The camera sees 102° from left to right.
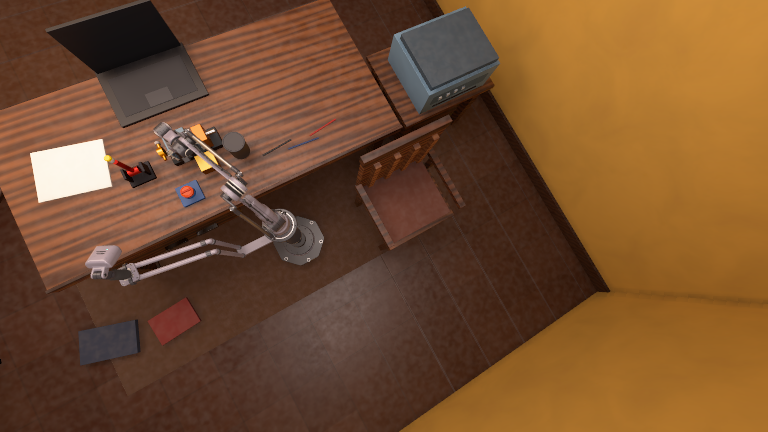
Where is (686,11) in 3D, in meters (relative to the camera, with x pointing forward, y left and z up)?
(1.426, -1.372, 0.927)

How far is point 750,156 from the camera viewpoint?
1465 millimetres

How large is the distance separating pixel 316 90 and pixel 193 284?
1632mm

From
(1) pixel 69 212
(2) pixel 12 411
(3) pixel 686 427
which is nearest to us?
(3) pixel 686 427

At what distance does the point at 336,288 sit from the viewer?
2.42m

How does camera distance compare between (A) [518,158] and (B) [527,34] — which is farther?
(A) [518,158]

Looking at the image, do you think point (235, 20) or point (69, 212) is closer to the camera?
point (69, 212)

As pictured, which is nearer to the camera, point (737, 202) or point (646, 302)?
point (737, 202)

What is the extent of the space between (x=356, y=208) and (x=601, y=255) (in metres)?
2.02

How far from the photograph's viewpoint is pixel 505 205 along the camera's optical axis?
9.040ft

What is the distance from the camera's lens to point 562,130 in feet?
7.59

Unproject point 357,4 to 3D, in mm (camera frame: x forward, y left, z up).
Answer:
(2865, 241, 1927)

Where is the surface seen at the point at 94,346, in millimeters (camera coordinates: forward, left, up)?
(2090, 1924, -867)

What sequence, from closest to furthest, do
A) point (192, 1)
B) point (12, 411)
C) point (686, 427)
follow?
point (686, 427) < point (12, 411) < point (192, 1)

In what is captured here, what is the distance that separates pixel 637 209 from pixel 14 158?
354.6 cm

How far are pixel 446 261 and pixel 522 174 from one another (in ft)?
3.52

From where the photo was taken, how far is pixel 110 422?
6.791 feet

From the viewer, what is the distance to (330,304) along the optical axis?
2.40m

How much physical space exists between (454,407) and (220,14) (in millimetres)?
3624

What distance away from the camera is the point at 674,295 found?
2.14m

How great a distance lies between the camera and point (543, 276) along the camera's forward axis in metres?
2.70

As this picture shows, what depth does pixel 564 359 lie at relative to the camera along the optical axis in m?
2.12

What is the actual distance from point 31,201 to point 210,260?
98.5 cm
